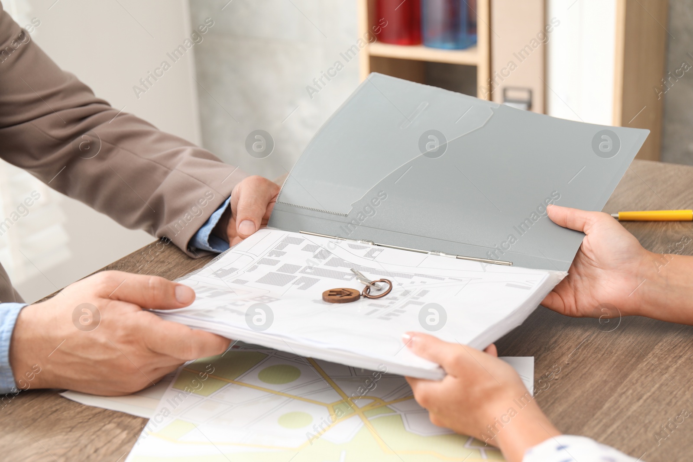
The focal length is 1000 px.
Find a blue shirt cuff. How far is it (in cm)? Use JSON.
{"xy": [207, 235], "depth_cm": 94.7}
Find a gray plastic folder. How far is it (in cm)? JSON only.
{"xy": [452, 176], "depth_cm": 87.9}
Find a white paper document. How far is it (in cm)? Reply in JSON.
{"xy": [363, 326], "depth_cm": 72.9}
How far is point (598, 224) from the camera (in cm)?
83.8
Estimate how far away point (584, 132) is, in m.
0.899
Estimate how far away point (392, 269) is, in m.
0.825
